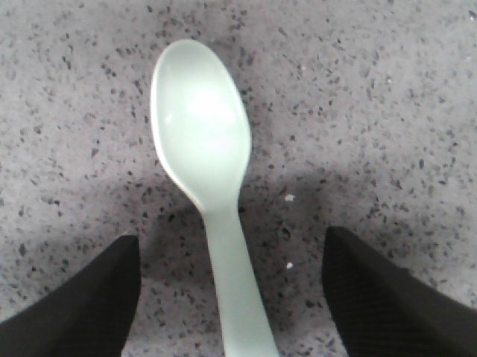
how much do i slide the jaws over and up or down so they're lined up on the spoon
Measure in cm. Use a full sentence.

To center the spoon on the tool axis, the gripper moves 1.0 centimeters left and 3.6 centimeters up.

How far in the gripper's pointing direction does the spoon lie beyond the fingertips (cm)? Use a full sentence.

The remaining forward travel before the fingers are even with the spoon is 2.3 centimeters.

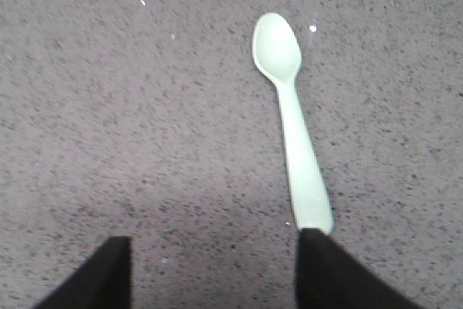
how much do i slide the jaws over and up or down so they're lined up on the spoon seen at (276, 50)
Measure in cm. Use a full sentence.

To center the spoon seen at (276, 50) on the tool axis, the gripper moves 4.9 centimeters right and 1.8 centimeters up.

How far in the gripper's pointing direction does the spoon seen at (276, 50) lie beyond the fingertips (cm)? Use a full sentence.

The remaining forward travel before the fingers are even with the spoon seen at (276, 50) is 22.1 centimeters.

